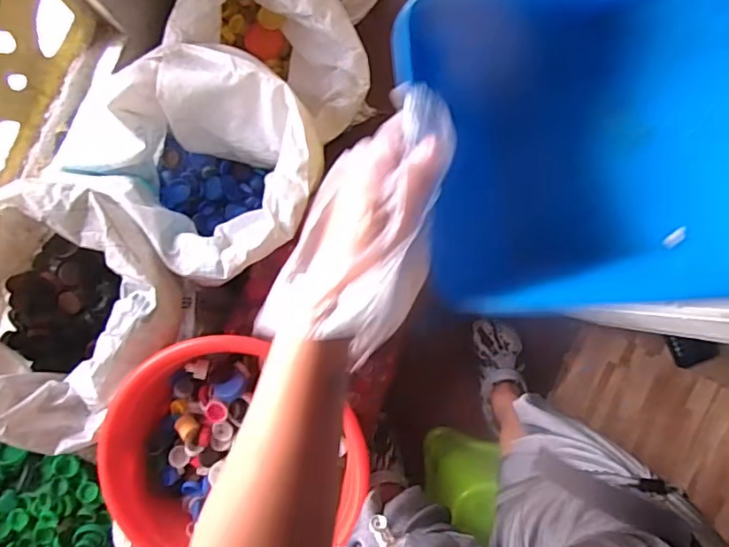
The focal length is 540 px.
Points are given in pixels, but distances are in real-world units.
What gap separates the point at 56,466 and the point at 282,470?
2.487 ft

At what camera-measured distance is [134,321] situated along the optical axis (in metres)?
0.753

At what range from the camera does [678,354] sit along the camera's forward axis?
1139 mm

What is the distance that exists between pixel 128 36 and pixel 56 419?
661 millimetres

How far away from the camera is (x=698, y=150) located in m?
0.345

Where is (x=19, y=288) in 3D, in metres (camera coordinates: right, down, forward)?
(-0.559, 0.024, 0.859)

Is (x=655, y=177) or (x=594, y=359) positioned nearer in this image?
(x=655, y=177)

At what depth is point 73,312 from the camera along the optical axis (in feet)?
2.853

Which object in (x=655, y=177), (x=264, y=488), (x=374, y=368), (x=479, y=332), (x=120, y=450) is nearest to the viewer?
(x=264, y=488)

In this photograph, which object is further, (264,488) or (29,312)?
(29,312)

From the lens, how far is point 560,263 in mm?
384

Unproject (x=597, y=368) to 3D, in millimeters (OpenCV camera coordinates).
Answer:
(482, 197, 1155)

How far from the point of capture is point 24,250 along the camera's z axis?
0.845 metres

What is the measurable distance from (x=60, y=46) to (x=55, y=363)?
53.5 cm

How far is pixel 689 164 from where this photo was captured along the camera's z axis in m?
0.350

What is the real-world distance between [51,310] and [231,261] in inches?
12.81

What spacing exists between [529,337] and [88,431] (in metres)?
0.838

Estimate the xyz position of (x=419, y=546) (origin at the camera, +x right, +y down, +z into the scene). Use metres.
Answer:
(0.058, 0.289, 0.583)

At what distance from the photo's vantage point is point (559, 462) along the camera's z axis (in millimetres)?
491

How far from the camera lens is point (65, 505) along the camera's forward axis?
0.860 meters

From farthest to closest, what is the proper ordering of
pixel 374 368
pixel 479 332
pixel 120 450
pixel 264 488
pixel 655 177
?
pixel 479 332 → pixel 374 368 → pixel 120 450 → pixel 655 177 → pixel 264 488

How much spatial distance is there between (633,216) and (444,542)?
0.411m

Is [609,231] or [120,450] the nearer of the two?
[609,231]
